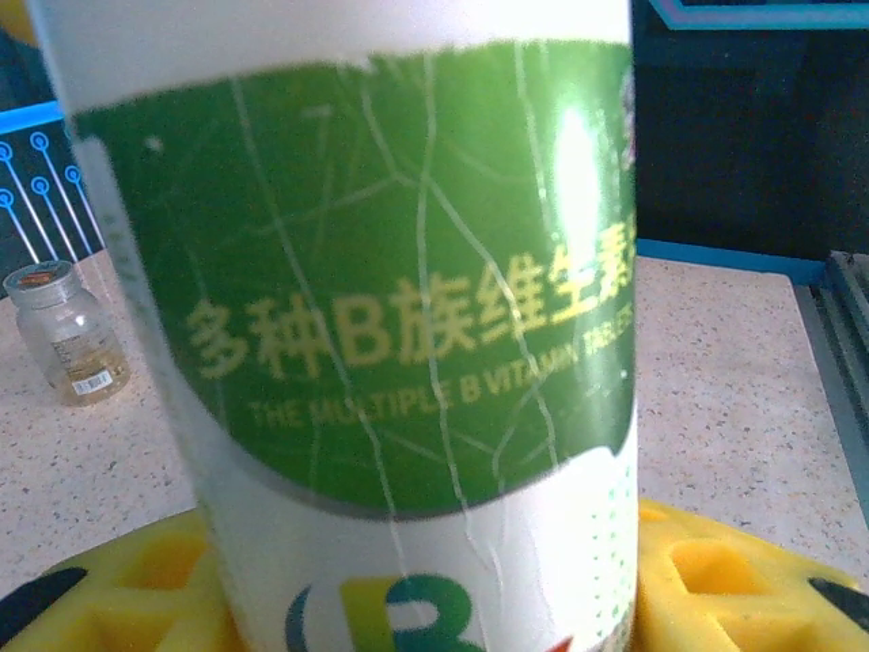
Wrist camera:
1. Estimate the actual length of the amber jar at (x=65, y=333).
Approximately 100 mm
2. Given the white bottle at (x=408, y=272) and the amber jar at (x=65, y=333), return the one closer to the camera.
The white bottle
